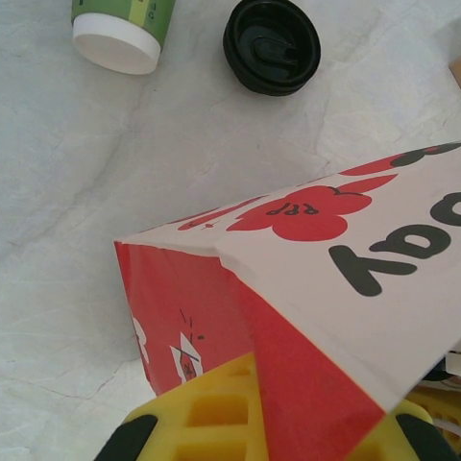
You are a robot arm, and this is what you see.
Which side of the black lid, right or left in the camera view, faces away from the cup?

right

Scanning sideways across the image, starting from which edge, right or left, would the cup turn up sooner?

left

